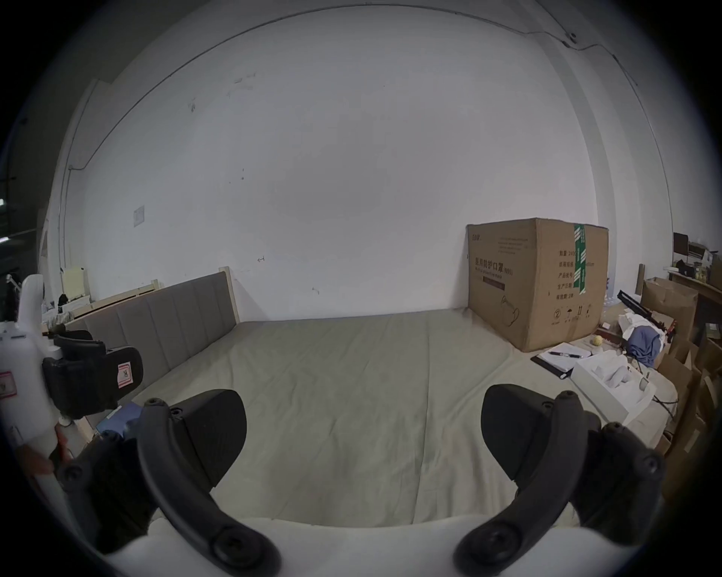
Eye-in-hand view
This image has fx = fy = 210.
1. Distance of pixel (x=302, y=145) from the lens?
The depth is 106.9 centimeters.
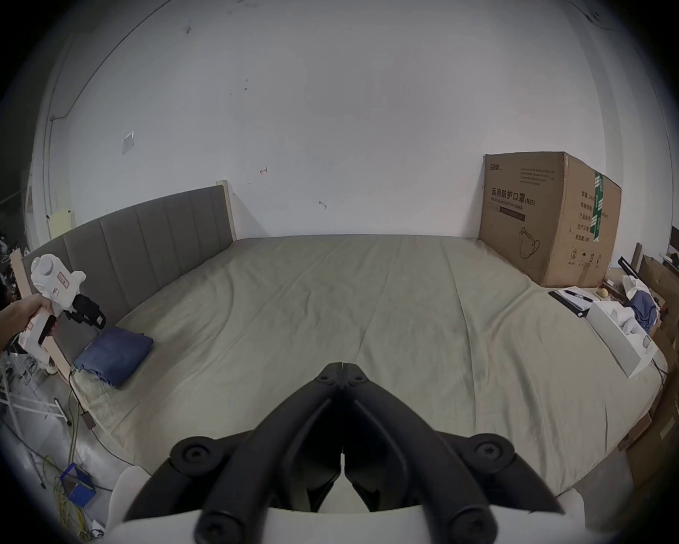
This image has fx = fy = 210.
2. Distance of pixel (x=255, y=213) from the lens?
The depth is 119.2 centimeters.
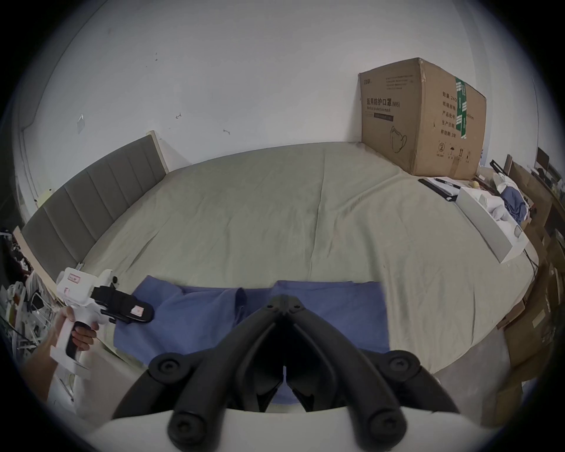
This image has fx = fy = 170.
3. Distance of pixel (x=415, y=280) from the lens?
The depth is 22.3 centimeters.
